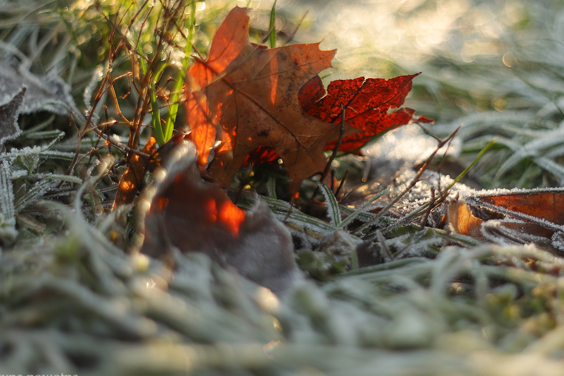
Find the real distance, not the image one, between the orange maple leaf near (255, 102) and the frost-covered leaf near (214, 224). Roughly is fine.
Looks like 0.07 metres.
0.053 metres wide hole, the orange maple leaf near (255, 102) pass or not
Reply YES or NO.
NO.
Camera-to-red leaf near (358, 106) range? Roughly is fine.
The depth is 0.33 metres.
